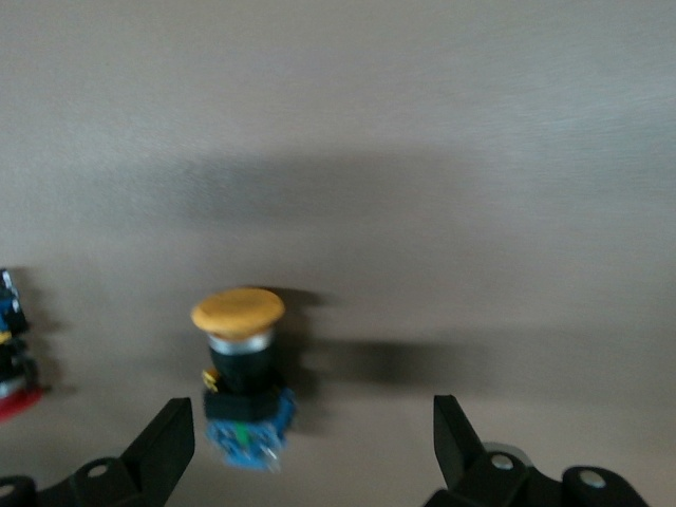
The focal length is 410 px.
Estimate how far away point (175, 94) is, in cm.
18.4
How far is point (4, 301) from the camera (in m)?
0.22
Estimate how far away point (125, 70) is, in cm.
18.6
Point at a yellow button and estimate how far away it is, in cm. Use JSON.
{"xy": [236, 314], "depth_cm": 16.9}
